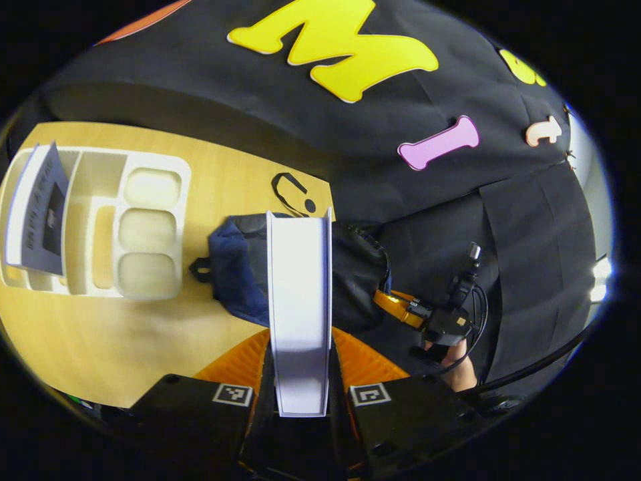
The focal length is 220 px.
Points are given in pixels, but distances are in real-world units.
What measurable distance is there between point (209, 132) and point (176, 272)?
16.57 inches

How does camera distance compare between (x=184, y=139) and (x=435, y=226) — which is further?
(x=435, y=226)

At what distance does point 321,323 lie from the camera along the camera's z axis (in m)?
0.118

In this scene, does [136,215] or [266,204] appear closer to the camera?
[136,215]

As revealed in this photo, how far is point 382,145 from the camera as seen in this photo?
0.534m

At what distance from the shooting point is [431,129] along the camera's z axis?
0.455m

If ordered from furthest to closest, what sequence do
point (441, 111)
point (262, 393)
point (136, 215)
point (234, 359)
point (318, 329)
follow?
point (441, 111), point (136, 215), point (318, 329), point (234, 359), point (262, 393)

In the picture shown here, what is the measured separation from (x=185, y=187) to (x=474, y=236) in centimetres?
101.9

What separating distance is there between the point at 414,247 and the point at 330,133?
0.695m

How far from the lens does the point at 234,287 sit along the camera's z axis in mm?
437

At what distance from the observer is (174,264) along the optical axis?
256 mm

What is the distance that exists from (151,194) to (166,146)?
11.76 inches

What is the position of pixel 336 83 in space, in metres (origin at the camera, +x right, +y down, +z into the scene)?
(0.044, -0.381, 0.341)

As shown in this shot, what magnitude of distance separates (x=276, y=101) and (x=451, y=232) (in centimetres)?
86.0

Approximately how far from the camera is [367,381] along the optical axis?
0.248ft

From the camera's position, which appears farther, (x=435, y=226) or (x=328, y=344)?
(x=435, y=226)

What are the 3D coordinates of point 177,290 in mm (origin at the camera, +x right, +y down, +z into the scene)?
(-211, 85, 259)

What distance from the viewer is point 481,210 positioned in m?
0.703

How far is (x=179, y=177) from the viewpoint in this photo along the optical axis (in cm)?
25.2

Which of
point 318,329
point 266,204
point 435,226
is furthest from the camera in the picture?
point 435,226

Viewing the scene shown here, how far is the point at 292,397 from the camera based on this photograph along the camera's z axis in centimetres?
11.2

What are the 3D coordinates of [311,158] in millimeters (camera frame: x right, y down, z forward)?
(-25, -295, 633)

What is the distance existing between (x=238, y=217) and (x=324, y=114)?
36.2cm
